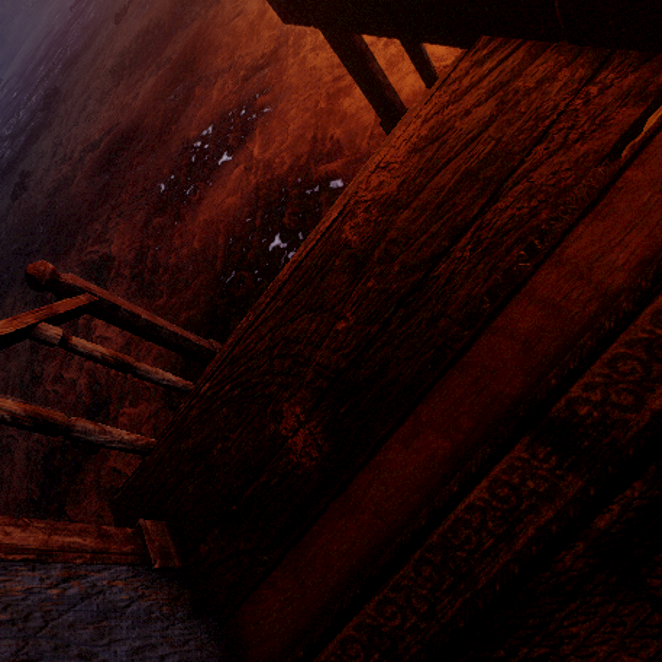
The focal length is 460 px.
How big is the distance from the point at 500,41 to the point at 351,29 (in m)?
0.69

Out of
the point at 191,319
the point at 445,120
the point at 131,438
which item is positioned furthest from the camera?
the point at 191,319

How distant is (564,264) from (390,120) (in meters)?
1.82

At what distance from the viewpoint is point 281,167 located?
11.1 ft

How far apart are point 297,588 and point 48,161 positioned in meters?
8.85

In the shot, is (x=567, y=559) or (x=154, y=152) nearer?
(x=567, y=559)

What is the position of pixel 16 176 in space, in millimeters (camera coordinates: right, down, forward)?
(-5895, -2884, 8852)

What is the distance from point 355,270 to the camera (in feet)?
3.59

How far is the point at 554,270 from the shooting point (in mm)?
860

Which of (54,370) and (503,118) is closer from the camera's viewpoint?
(503,118)

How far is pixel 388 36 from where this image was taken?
1.49 m

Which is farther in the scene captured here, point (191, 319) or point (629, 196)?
point (191, 319)

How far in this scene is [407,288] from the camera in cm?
98

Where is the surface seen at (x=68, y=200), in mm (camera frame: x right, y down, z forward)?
(-3439, -1695, 6175)

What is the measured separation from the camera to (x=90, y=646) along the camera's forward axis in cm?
75

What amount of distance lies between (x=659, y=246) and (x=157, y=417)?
2.94 meters

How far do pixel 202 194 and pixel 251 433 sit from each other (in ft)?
10.9

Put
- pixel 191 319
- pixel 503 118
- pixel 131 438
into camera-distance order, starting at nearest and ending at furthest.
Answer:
pixel 503 118
pixel 131 438
pixel 191 319

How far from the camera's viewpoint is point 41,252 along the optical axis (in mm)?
6041

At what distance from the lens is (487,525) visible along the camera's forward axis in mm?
729

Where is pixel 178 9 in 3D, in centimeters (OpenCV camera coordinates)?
(-205, -431, 645)

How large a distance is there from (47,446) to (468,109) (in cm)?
410

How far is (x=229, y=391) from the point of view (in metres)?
1.19
